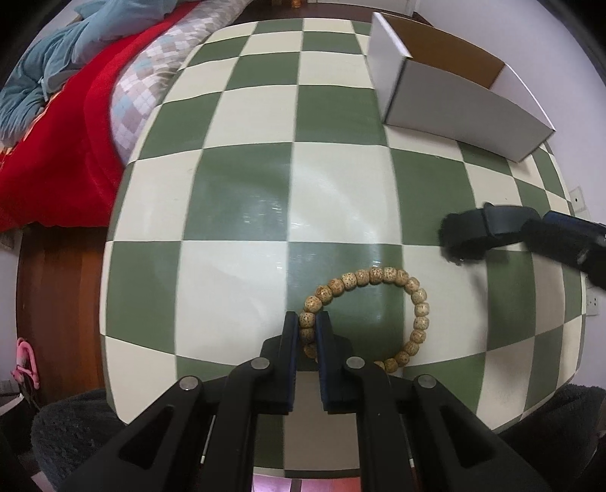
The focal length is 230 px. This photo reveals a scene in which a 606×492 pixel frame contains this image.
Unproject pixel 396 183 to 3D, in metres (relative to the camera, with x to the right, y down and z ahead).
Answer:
(0.066, -0.053, 0.153)

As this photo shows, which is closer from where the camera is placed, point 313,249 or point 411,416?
point 411,416

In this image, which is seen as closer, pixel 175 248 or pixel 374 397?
pixel 374 397

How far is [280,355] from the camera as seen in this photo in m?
0.089

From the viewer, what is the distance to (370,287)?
0.452 ft

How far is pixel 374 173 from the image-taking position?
0.155 m

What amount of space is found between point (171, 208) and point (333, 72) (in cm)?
20.4

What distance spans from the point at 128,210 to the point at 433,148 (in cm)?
26.4

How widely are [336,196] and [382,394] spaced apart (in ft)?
0.402

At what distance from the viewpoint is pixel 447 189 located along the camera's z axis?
153 mm

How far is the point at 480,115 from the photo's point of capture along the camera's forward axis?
0.124m

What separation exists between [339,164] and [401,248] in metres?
0.073

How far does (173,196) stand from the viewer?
0.504 feet

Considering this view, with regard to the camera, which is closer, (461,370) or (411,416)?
(411,416)

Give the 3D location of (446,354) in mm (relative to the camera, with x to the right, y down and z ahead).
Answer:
(97, 67, 127)

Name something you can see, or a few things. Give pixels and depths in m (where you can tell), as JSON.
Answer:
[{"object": "checkered table", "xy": [235, 212], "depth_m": 0.150}, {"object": "bead bracelet", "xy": [379, 276]}]

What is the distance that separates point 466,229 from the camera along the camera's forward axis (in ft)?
0.382

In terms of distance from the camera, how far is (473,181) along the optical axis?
0.507 feet
